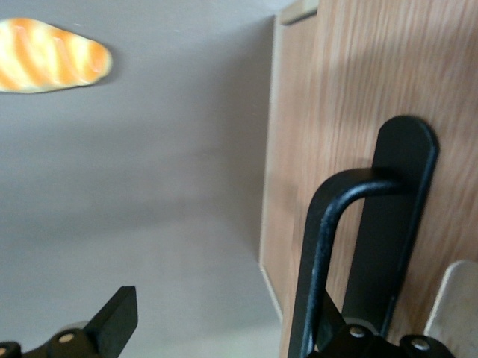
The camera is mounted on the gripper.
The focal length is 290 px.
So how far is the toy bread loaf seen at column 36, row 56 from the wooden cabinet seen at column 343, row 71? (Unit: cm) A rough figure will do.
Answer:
27
